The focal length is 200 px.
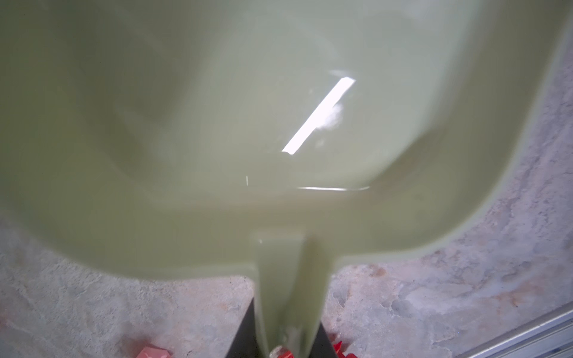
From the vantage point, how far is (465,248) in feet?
0.502

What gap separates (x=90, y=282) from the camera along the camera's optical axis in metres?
0.181

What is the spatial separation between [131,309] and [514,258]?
0.330 m

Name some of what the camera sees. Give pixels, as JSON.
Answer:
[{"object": "green dustpan", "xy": [217, 124]}]

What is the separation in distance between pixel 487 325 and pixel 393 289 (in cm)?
9.9

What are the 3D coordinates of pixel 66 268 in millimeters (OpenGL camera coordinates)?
(-186, -63, -176)

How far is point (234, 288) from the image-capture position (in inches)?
6.93

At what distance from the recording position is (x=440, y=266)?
16.0 cm

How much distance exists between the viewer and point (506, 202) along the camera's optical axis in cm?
13.8

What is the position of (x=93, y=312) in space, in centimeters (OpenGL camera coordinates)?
(-17.9, -11.1, -19.5)

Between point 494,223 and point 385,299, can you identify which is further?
point 385,299

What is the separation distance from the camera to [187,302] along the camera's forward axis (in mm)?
184

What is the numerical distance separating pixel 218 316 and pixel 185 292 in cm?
3.9

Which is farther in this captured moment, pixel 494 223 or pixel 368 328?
pixel 368 328

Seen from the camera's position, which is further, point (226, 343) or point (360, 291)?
point (226, 343)

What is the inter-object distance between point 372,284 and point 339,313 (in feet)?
0.133

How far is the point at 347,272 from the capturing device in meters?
0.165

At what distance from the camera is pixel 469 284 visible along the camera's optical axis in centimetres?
16.5
